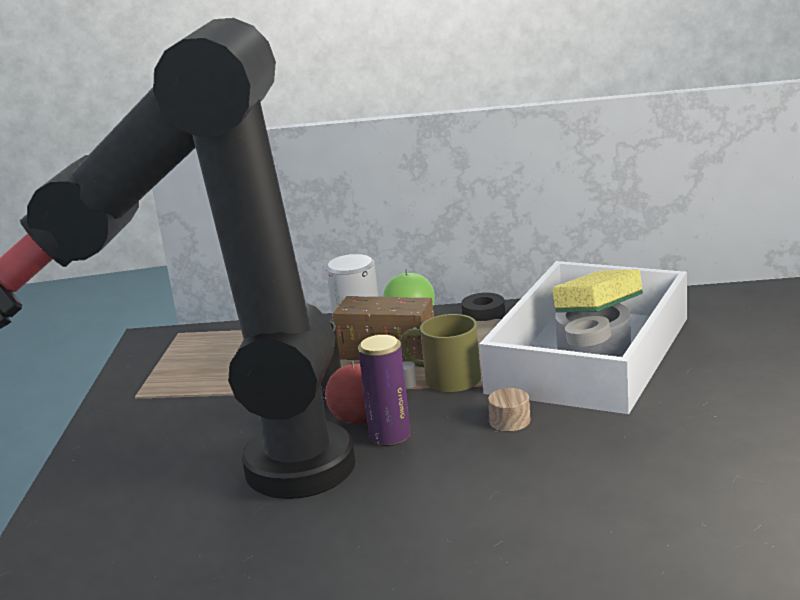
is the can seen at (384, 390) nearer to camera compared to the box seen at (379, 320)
yes
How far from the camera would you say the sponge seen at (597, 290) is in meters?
1.59 m
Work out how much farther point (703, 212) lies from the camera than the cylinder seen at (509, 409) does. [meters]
0.67 m
